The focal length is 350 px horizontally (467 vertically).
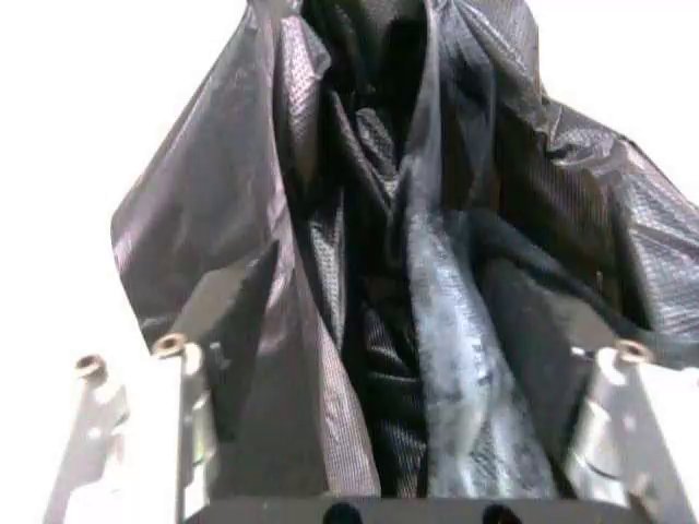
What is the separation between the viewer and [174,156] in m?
0.196

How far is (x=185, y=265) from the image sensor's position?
0.666 feet

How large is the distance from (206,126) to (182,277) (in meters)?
0.067

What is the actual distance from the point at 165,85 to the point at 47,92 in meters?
0.060

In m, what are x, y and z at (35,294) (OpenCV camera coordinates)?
(-0.188, 0.012, 0.208)

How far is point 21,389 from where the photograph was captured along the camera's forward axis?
0.704 feet

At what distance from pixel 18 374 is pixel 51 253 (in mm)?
61

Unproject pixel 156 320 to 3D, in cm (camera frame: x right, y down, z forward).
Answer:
(-11.2, 2.3, 20.3)

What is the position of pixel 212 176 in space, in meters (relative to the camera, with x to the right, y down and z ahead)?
(-0.078, -0.039, 0.201)

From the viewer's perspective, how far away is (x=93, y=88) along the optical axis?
7.85 inches

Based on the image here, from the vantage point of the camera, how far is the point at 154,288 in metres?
0.201

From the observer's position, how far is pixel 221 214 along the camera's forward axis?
0.202 metres

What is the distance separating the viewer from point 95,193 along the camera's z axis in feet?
0.688

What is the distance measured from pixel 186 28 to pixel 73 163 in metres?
0.089

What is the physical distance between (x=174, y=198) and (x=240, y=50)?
0.236 ft

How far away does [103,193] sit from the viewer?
8.32 inches

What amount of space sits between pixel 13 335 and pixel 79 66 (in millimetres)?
126

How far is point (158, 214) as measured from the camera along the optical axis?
0.197 meters
